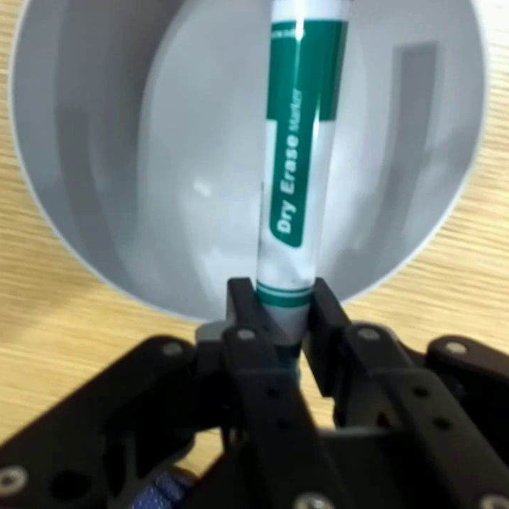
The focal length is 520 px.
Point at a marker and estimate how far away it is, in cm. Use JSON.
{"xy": [297, 110], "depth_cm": 12.7}
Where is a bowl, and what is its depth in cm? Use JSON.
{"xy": [137, 85], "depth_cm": 24.6}
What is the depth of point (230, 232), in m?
0.263
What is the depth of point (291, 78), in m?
0.125
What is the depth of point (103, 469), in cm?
8.7
